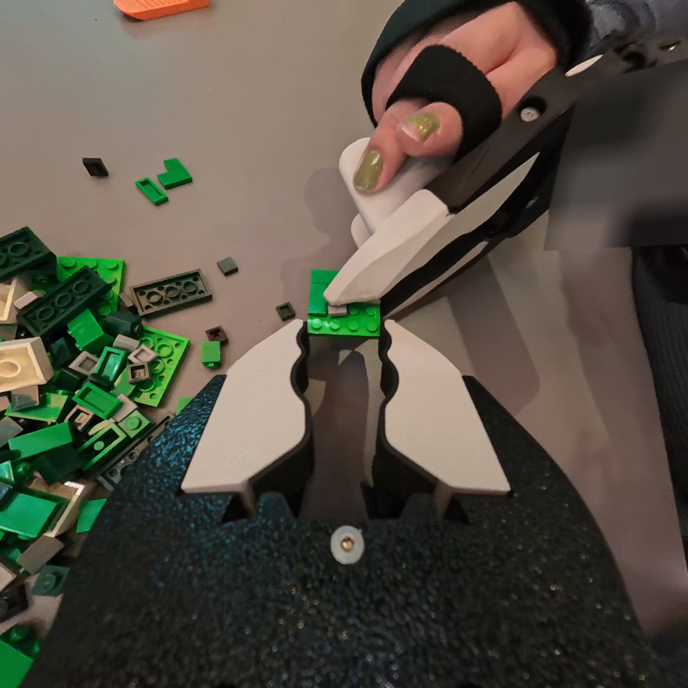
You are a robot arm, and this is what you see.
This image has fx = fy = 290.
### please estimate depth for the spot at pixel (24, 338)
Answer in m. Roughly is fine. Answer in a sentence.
The distance from the camera to the spot at pixel (24, 338) is 0.12 m.

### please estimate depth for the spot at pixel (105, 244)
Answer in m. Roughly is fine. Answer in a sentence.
The distance from the camera to the spot at pixel (105, 244) is 0.14 m.

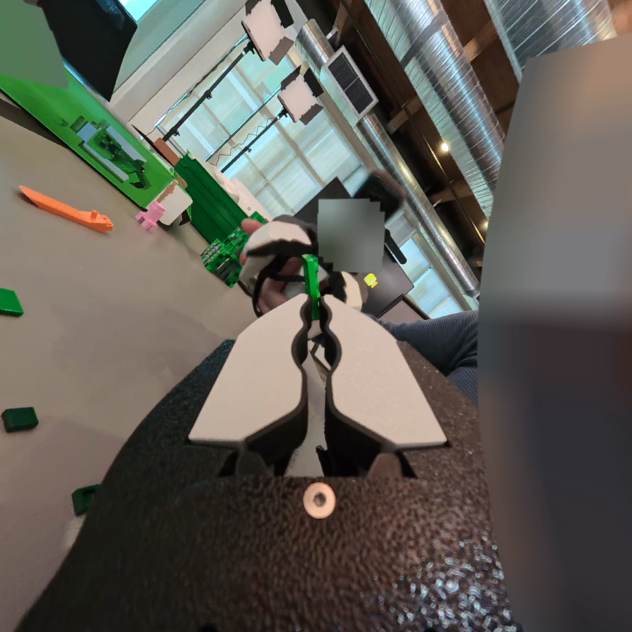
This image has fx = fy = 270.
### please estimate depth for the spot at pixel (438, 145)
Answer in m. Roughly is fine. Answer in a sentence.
The distance from the camera to the spot at pixel (438, 145) is 3.44 m.

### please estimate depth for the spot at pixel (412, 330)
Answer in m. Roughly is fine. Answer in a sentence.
The distance from the camera to the spot at pixel (412, 330) is 0.43 m.

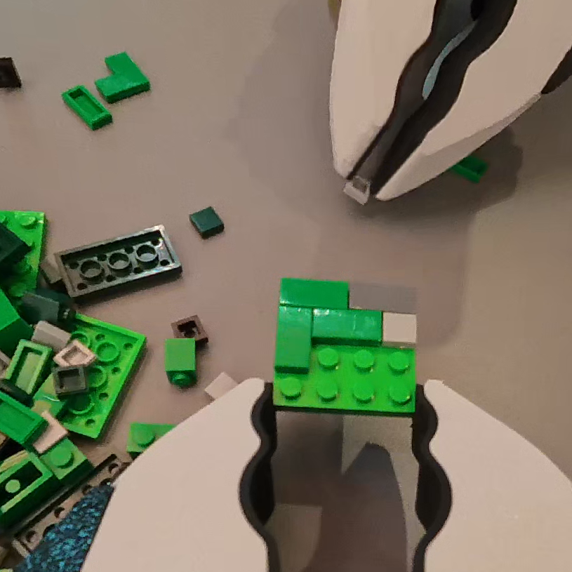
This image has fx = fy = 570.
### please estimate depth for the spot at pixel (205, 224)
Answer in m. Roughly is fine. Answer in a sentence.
The distance from the camera to the spot at pixel (205, 224) is 0.19 m.

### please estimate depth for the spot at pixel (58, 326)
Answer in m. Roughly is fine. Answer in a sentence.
The distance from the camera to the spot at pixel (58, 326) is 0.16 m.

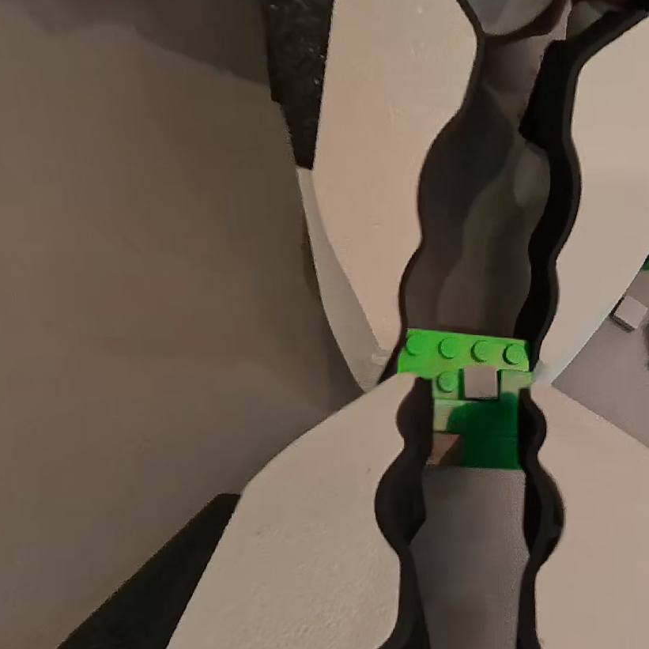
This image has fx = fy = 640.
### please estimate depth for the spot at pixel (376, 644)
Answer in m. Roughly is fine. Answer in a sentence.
The distance from the camera to the spot at pixel (376, 644) is 0.07 m.

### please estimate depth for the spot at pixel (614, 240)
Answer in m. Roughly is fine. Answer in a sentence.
The distance from the camera to the spot at pixel (614, 240) is 0.14 m.

